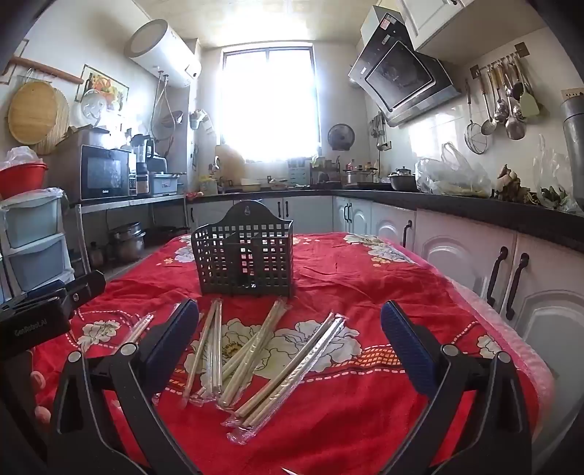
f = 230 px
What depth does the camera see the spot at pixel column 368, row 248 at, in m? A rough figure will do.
0.62 m
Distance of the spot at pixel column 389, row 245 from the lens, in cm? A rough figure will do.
66 cm
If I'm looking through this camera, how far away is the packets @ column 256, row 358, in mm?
226 mm
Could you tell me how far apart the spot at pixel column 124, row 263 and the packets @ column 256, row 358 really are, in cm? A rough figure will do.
120 cm
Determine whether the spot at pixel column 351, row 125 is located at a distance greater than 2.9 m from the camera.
no
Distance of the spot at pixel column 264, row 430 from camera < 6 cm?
no
